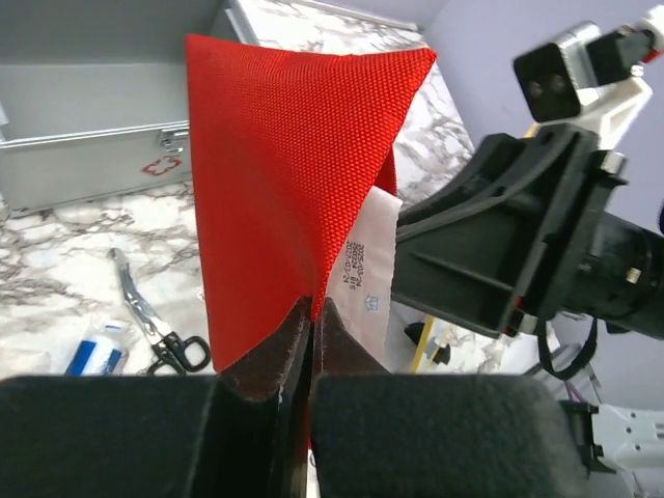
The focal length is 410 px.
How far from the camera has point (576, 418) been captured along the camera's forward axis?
0.492 m

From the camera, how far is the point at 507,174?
18.5cm

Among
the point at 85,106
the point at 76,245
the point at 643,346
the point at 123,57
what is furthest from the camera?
the point at 643,346

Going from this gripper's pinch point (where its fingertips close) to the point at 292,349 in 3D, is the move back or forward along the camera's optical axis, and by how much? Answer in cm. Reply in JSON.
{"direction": "back", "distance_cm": 5.5}

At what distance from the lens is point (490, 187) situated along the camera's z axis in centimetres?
18.6

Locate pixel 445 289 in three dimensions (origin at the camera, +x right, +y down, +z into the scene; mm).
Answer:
(50, 16, 186)

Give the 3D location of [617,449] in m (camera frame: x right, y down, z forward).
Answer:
(0.316, 0.219, 0.450)

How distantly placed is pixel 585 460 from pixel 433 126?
1.929 feet

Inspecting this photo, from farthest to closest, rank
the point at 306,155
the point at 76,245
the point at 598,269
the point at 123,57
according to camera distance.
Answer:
the point at 123,57
the point at 76,245
the point at 598,269
the point at 306,155

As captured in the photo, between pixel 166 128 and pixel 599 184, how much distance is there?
12.22 inches

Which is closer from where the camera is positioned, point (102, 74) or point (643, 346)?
point (102, 74)

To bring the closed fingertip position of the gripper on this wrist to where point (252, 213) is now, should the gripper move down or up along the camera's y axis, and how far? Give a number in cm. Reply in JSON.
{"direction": "up", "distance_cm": 3.4}

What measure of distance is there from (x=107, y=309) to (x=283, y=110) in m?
0.325

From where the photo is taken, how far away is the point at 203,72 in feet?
0.521

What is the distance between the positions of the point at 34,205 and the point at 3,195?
33mm

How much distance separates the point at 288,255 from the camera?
0.463 feet

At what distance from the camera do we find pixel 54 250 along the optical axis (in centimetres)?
36.5

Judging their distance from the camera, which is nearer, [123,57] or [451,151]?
[123,57]

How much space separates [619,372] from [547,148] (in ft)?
2.547

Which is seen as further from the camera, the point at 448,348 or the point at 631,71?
the point at 448,348

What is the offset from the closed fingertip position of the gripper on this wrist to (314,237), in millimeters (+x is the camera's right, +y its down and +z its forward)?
(1, -24, -30)

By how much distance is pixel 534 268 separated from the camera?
18.1 centimetres

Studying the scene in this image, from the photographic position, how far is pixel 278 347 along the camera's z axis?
0.096 meters

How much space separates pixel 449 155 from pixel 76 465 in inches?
32.07

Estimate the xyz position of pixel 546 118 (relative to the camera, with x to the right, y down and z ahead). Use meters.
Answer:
(0.114, -0.073, 0.218)

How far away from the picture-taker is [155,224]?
1.391 feet

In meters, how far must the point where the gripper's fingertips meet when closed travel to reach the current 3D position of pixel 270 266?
0.023
